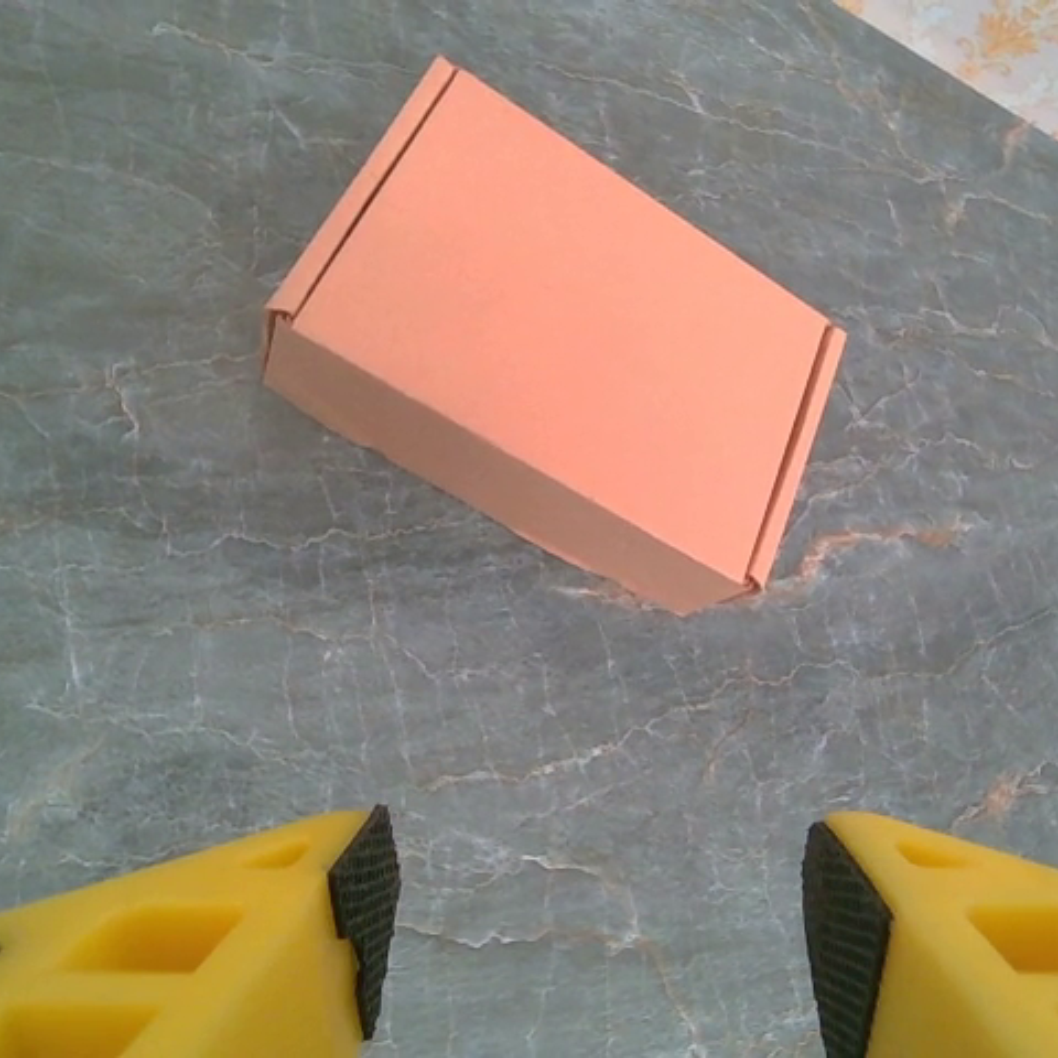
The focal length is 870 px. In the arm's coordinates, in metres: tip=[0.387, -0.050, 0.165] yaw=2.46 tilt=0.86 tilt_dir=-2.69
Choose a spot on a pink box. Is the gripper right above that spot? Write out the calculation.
Pink box: at (558, 430)
Going straight down, the gripper lands at: (344, 826)
Error right in the picture ≈ 0.041 m
Error up in the picture ≈ 0.102 m
Picture right, in the arm's axes = (cos(yaw), sin(yaw)) = (cos(2.46), sin(2.46)) = (-0.777, 0.630)
Picture up, in the arm's axes = (-sin(yaw), cos(yaw)) = (-0.630, -0.777)
Move = error right × picture right + error up × picture up = 0.041 × (-0.777, 0.630) + 0.102 × (-0.630, -0.777) = (-0.096, -0.053) m
Goal = tip + move = (0.387, -0.050) + (-0.096, -0.053) = (0.291, -0.103) m
Length of the move = √((-0.096)² + (-0.053)²) = 0.110 m
Lined up (within 0.02 m)? 0.110 ≥ 0.02, so no
